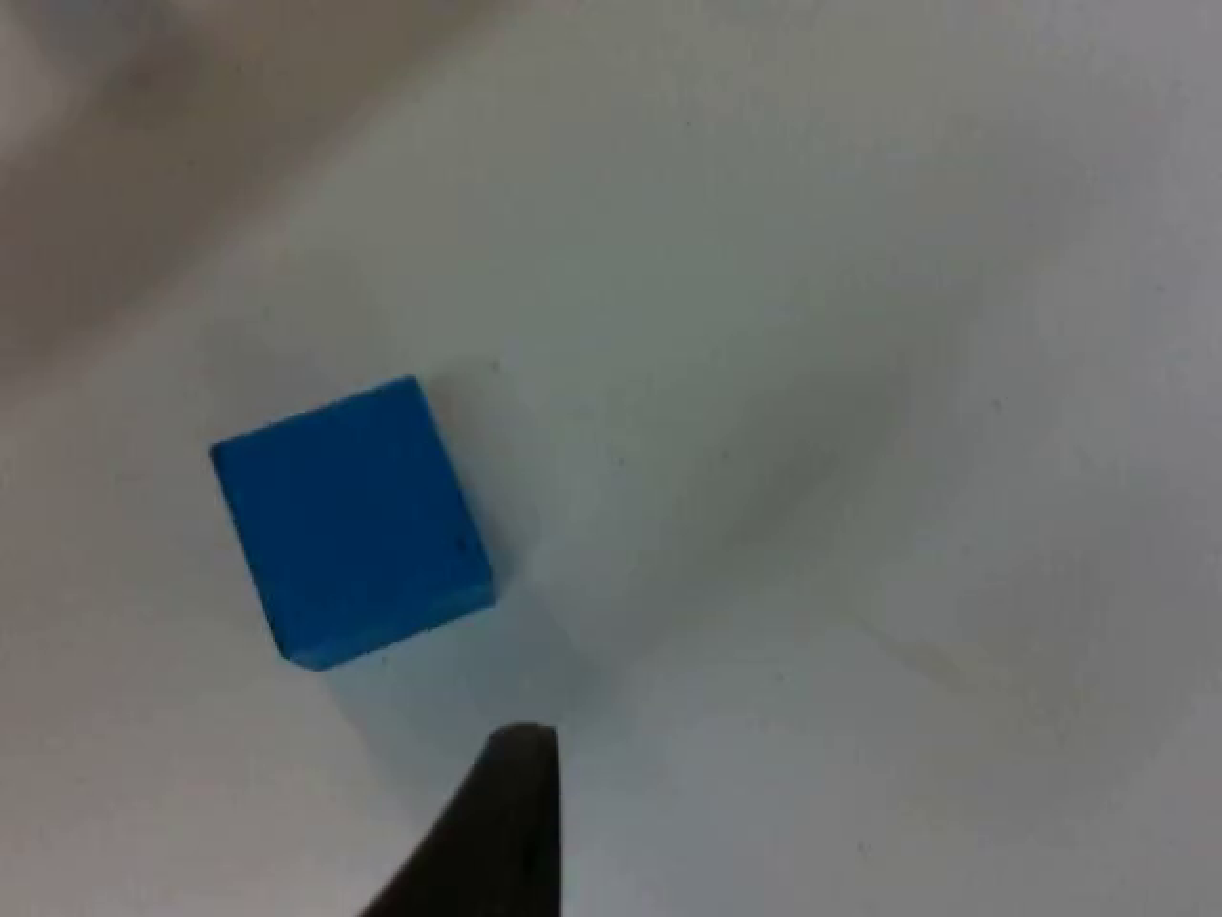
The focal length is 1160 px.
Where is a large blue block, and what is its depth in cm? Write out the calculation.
Pixel: (358, 535)
Edge pixels: (248, 564), (460, 487)
Apparent span = √((460 − 248)² + (564 − 487)²) = 226 px
Real span ≈ 4.9 cm
Distance from the camera = focal length × real span / apparent span = 1160 × 4.9 / 226 = 25.2 cm
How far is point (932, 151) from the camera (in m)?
0.346
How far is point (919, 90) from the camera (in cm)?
35.1
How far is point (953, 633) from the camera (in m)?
0.312
